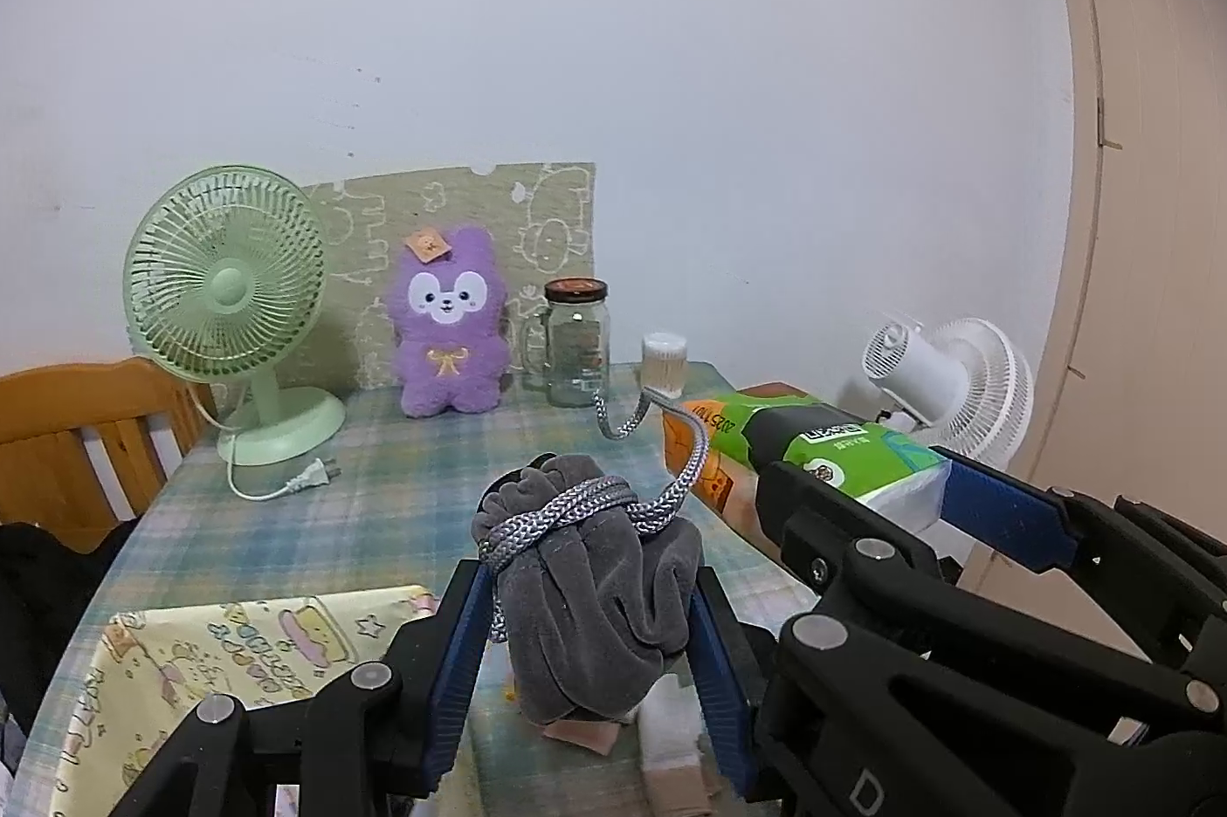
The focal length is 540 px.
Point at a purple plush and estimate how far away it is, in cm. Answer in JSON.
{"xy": [450, 334], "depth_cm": 58.5}
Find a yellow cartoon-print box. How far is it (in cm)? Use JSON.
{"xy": [224, 664], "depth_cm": 22.8}
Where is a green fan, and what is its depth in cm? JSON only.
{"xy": [237, 314], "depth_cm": 41.7}
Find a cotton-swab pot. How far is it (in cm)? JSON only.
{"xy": [664, 359], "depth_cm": 62.9}
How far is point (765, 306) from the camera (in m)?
0.757
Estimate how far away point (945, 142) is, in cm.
67.0
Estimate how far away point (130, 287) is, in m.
0.348
